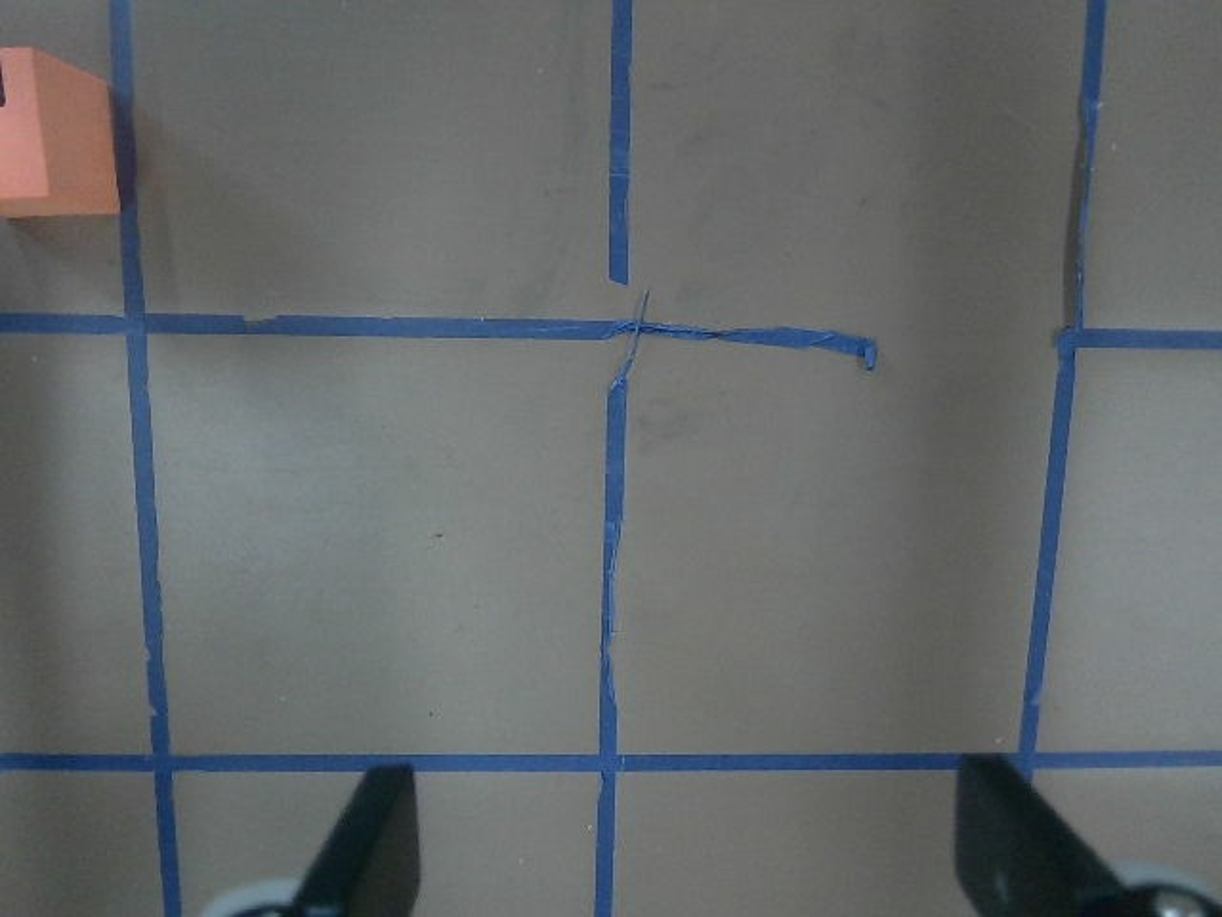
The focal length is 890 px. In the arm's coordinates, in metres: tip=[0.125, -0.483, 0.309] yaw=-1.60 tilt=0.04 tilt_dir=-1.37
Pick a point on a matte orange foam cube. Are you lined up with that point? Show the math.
Matte orange foam cube: at (58, 134)
Going straight down, the gripper lands at: (617, 516)
Offset right in the image: about -0.244 m
Offset up in the image: about 0.186 m
Image right, in the arm's axes = (cos(yaw), sin(yaw)) = (cos(-1.60), sin(-1.60)) = (-0.029, -1.000)
Image up, in the arm's axes = (-sin(yaw), cos(yaw)) = (1.000, -0.029)
Move = offset right * image right + offset up * image up = -0.244 * (-0.029, -1.000) + 0.186 * (1.000, -0.029) = (0.193, 0.239) m
Target = tip + move = (0.125, -0.483) + (0.193, 0.239) = (0.318, -0.244) m
Length of the move = sqrt(0.193^2 + 0.239^2) = 0.307 m
Lined up (within 0.02 m)? 0.307 >= 0.02, so no
